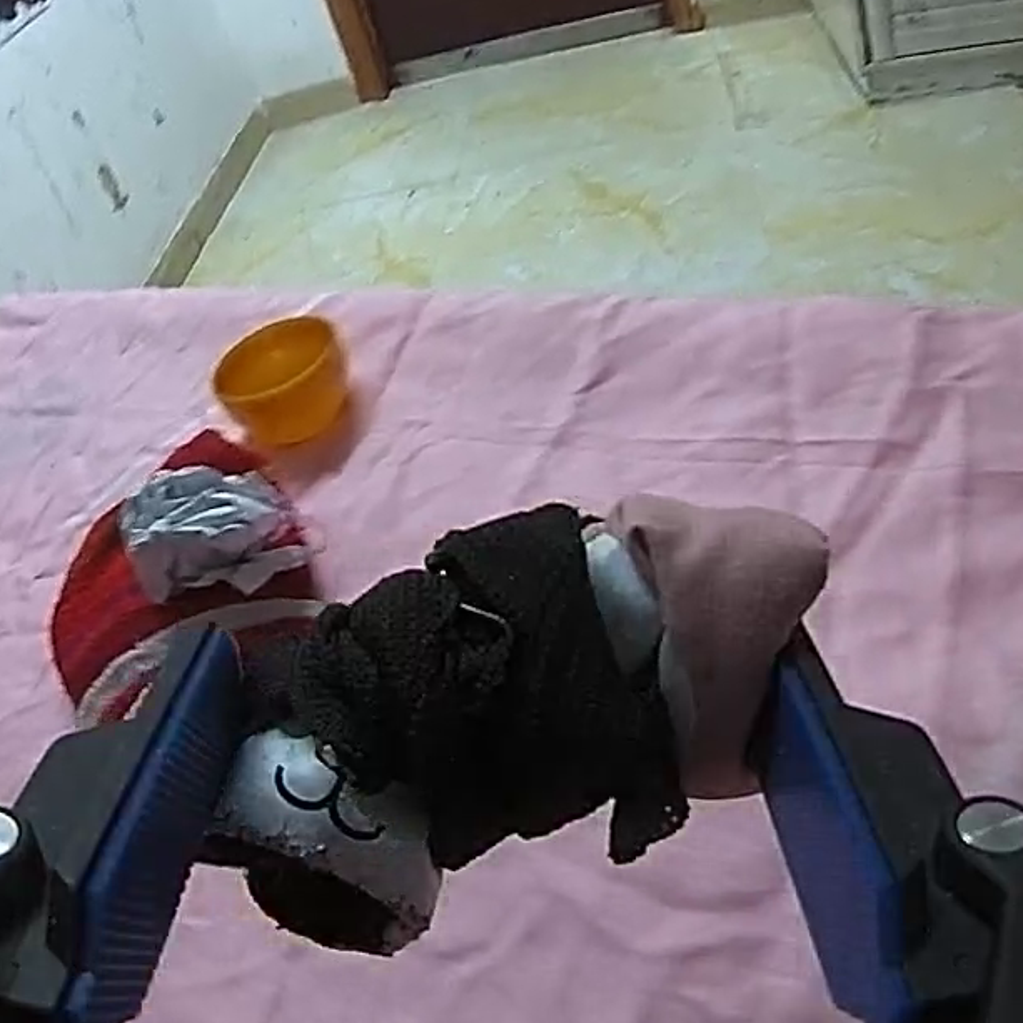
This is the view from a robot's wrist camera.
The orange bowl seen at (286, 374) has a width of 37 mm.
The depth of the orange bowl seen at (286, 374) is 307 mm.
